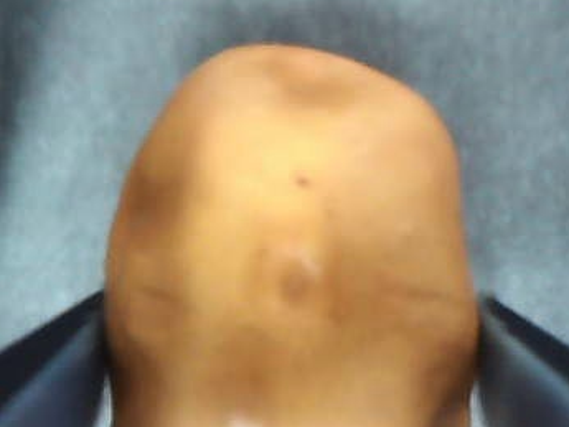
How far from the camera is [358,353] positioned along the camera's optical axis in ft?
0.329

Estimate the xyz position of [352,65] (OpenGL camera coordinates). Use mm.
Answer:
(11, 24, -121)

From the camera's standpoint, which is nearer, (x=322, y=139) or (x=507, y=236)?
(x=322, y=139)

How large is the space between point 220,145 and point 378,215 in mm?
24

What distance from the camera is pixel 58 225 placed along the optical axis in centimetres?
17.7

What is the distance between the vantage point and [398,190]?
10.6 centimetres

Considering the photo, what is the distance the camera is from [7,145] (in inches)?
7.03

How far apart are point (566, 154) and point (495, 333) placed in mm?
54

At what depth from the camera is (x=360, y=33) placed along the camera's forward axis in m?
0.162

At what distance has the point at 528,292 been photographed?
0.517 ft

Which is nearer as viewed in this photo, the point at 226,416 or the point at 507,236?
the point at 226,416

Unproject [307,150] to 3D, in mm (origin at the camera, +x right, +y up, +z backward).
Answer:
(3, 9, -104)

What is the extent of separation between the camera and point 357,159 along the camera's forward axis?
0.105m

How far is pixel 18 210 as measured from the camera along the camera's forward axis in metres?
0.179

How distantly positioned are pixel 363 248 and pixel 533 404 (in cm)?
3.4

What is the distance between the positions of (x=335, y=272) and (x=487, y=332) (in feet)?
0.117

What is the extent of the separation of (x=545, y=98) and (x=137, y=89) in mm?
91

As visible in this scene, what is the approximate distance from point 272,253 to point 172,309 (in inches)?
0.63

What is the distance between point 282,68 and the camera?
115 millimetres

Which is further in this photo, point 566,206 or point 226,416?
point 566,206

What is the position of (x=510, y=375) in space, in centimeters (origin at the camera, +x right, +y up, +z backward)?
(3.4, -2.4, -11.4)
